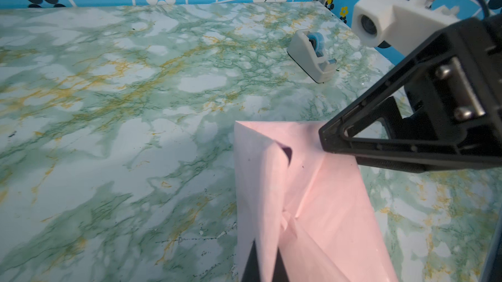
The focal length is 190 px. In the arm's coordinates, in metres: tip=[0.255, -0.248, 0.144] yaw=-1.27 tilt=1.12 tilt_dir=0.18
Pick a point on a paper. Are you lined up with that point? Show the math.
Paper: pixel (331, 212)
Where the gripper would land if lowered straight down: (231, 266)
Error right in the image ≈ 0.043 m
Error up in the image ≈ 0.017 m
Image right, in the arm's axes = (cos(yaw), sin(yaw)) = (cos(-1.27), sin(-1.27)) = (0.296, -0.955)
Image up, in the arm's axes = (-sin(yaw), cos(yaw)) = (0.955, 0.296)
Move = error right × image right + error up × image up = 0.043 × (0.296, -0.955) + 0.017 × (0.955, 0.296) = (0.029, -0.036) m
Target = tip + move = (0.255, -0.248) + (0.029, -0.036) = (0.284, -0.284) m
Length of the move = √(0.029² + (-0.036)²) = 0.046 m
Lined up (within 0.02 m)? 0.046 ≥ 0.02, so no
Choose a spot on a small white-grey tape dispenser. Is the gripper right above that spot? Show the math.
Small white-grey tape dispenser: pixel (312, 53)
Where the gripper would land if lowered straight down: (231, 266)
Error right in the image ≈ 0.134 m
Error up in the image ≈ 0.353 m
Image right, in the arm's axes = (cos(yaw), sin(yaw)) = (cos(-1.27), sin(-1.27)) = (0.296, -0.955)
Image up, in the arm's axes = (-sin(yaw), cos(yaw)) = (0.955, 0.296)
Move = error right × image right + error up × image up = 0.134 × (0.296, -0.955) + 0.353 × (0.955, 0.296) = (0.377, -0.023) m
Target = tip + move = (0.255, -0.248) + (0.377, -0.023) = (0.632, -0.271) m
Length of the move = √(0.377² + (-0.023)²) = 0.378 m
Lined up (within 0.02 m)? 0.378 ≥ 0.02, so no
